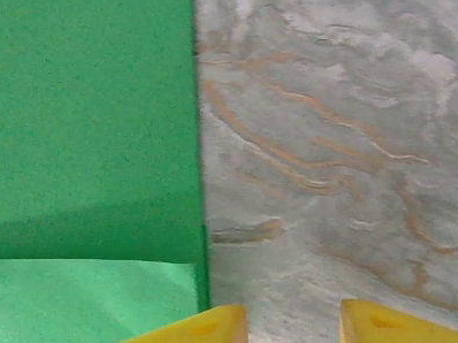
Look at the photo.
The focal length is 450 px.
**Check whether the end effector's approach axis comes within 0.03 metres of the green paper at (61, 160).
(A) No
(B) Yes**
A

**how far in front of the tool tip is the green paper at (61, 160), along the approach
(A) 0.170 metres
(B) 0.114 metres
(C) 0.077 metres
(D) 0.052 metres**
D

